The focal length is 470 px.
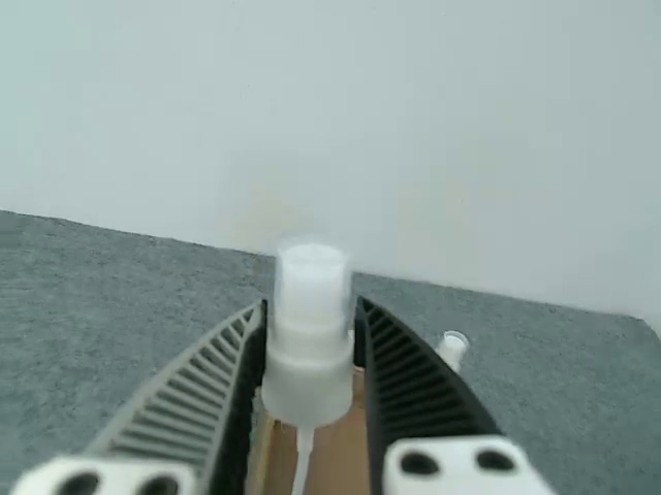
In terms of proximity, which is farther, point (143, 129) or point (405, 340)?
point (143, 129)

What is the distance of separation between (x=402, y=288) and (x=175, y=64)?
369mm

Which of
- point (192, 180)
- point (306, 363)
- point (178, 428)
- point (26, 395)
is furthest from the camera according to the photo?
point (192, 180)

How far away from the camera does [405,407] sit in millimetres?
91

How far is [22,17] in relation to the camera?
421 mm

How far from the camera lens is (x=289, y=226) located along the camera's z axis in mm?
607

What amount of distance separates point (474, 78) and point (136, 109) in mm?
346

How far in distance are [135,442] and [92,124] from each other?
0.499 metres

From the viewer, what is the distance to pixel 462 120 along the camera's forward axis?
0.506m

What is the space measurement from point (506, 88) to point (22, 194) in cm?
55.8

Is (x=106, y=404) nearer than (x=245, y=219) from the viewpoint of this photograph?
Yes

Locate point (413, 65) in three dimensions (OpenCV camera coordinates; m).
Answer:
(0.081, -0.182, 0.459)

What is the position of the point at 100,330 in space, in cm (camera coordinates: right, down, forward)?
(-22.0, 7.6, 44.7)

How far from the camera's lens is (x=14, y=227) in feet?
1.663

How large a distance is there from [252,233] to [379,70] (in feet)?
0.863

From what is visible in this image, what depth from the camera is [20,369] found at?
1.292ft

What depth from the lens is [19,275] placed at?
0.463 meters

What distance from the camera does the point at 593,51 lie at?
1.481 feet

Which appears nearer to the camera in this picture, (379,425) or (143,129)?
(379,425)

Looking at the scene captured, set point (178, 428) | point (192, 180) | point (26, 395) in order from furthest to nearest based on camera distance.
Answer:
point (192, 180)
point (26, 395)
point (178, 428)

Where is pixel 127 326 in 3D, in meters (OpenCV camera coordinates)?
(-0.199, 0.074, 0.458)

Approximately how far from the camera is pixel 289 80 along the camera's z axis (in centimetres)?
46.8

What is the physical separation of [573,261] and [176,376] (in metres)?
0.656
